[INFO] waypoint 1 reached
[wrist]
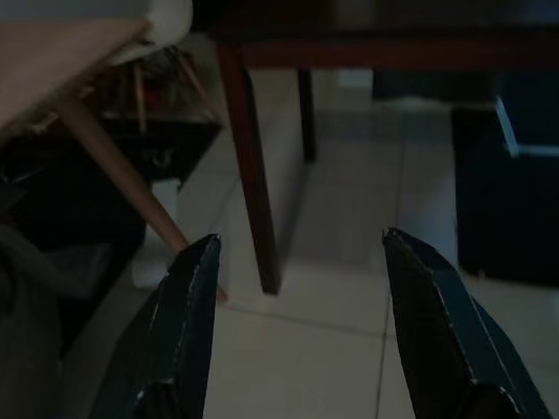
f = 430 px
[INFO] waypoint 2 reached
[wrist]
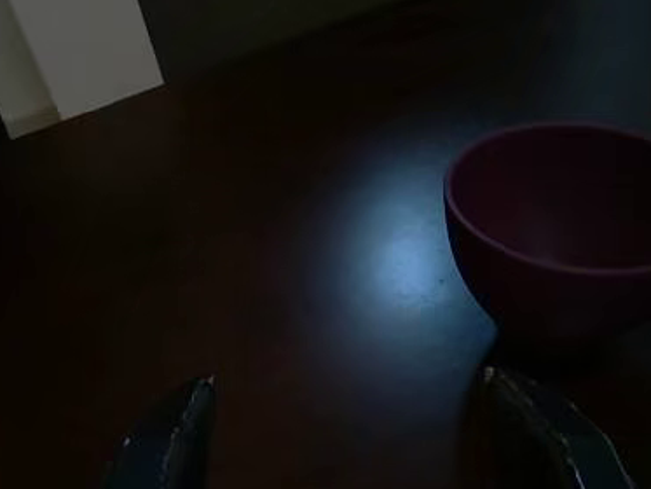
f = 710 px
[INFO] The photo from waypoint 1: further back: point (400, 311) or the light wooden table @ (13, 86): the light wooden table @ (13, 86)
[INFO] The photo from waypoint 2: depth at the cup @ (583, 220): 12.0 inches
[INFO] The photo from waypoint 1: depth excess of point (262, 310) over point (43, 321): 9.0 inches
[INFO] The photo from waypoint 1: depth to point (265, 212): 35.8 inches
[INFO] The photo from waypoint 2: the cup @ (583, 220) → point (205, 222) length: 7.0 inches
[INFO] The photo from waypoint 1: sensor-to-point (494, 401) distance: 2.7 inches
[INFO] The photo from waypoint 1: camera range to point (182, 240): 36.1 inches
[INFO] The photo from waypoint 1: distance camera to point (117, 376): 2.8 inches
